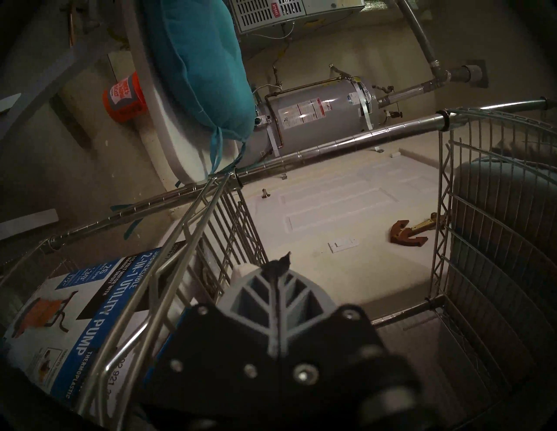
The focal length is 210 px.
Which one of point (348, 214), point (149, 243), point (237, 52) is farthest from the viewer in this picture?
point (149, 243)

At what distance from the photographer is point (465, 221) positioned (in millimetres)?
323

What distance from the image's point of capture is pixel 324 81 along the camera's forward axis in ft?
6.163

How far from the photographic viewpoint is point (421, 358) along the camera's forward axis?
47.9cm

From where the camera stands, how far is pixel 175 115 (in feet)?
0.902

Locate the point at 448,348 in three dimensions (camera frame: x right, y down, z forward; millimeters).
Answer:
(414, 331, 408)

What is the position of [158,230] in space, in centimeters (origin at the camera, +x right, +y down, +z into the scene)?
(-91.9, 15.6, 159.8)

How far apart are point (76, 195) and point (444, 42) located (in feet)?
11.324

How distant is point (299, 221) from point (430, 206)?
2.127 feet

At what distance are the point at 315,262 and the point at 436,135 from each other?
1.775m

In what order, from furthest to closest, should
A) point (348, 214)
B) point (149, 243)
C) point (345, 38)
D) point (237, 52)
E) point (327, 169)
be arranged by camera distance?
point (345, 38) > point (327, 169) > point (149, 243) > point (348, 214) > point (237, 52)

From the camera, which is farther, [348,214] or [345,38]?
[345,38]

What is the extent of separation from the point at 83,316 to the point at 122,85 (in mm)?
1685

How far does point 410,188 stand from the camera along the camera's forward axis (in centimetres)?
114.6

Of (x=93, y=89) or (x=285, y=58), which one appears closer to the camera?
(x=93, y=89)

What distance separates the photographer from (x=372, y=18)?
1.659 metres

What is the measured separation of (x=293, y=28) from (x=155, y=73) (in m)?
1.744

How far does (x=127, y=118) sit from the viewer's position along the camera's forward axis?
140.6 cm

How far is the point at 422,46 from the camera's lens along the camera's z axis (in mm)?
1494

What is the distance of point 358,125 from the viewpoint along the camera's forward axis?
1842mm

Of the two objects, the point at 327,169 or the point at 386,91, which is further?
the point at 386,91

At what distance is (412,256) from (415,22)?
2.024 meters

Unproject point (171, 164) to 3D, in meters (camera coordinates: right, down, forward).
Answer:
(-0.137, -0.062, 0.271)
